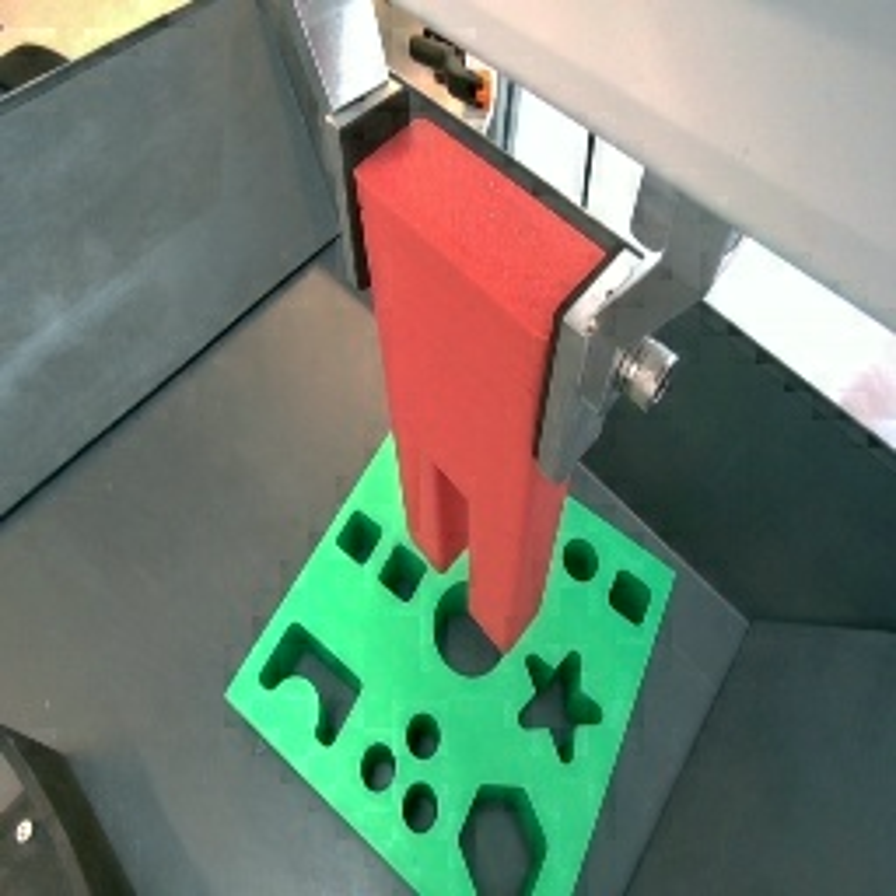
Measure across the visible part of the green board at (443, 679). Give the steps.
Real size ~ 24.2 cm
Opposite edges: (270, 621), (622, 739)
Size in the image = sqrt((622 - 270)**2 + (739 - 621)**2) = 371 px
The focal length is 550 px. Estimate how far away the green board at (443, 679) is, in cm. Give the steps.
Distance = focal length * real size / size in the image = 550 * 24.2 / 371 = 35.9 cm
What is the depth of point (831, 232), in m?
0.064
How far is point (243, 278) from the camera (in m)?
0.555
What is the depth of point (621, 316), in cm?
10.4
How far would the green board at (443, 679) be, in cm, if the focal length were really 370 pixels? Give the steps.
Distance = focal length * real size / size in the image = 370 * 24.2 / 371 = 24.1 cm
